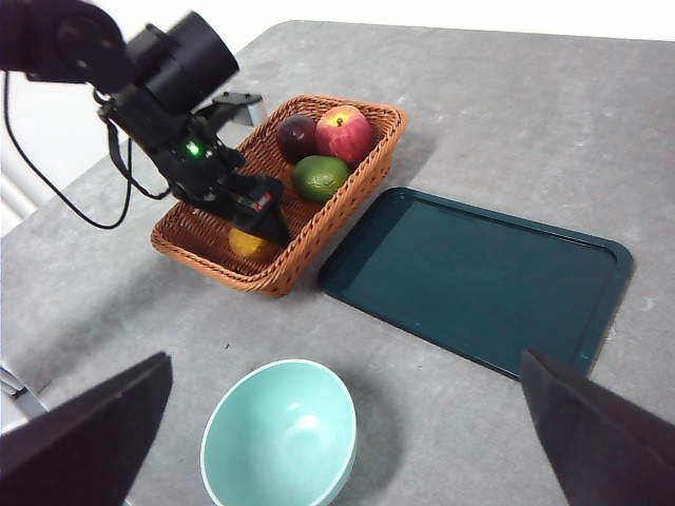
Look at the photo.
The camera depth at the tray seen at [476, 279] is 45.3 cm.
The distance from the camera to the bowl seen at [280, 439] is 40.1 cm.
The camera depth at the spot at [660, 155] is 49.6 cm.
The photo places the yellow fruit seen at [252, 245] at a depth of 51.0 cm.
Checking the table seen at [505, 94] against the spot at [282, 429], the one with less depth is the spot at [282, 429].
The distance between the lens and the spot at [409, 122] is 64.5 cm.
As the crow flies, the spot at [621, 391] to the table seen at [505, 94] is 41.4 cm.
